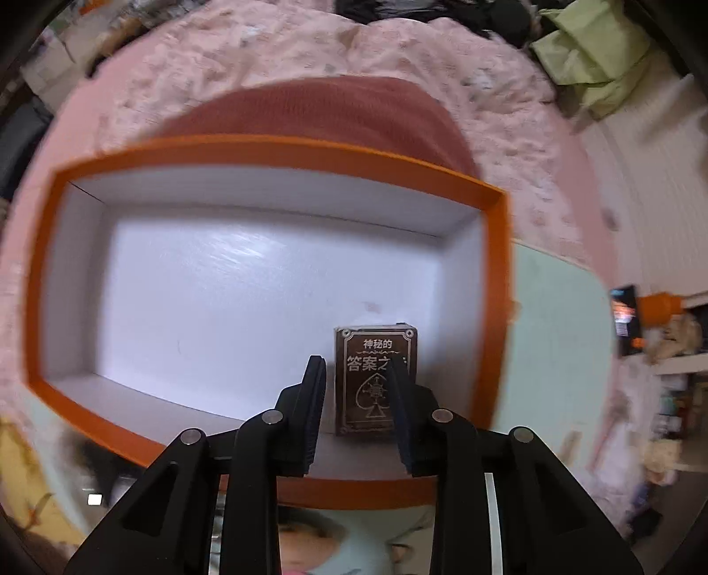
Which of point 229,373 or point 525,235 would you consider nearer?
point 229,373

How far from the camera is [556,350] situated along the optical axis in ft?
0.508

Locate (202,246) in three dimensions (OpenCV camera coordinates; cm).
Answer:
(-8.1, -2.8, 12.9)

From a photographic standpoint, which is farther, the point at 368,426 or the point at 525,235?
the point at 525,235

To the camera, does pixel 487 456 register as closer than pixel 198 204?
Yes

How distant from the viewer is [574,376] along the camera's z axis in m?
0.155

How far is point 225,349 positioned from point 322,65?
0.421 metres

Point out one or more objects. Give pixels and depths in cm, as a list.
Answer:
- small card deck [375, 380]: 12.9 cm
- orange box [498, 288]: 9.2 cm

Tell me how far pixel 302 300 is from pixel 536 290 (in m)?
0.153

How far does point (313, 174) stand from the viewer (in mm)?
96

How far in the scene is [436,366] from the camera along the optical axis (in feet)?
0.425

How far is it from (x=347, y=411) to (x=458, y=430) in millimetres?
71

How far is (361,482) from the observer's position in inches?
3.58

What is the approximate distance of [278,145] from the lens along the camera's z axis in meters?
0.081

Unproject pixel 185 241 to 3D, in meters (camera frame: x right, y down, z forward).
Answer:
(-0.092, -0.031, 0.128)

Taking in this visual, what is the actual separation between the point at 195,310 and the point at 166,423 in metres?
0.062

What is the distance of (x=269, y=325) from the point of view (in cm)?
12.9

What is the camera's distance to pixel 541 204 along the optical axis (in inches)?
13.60
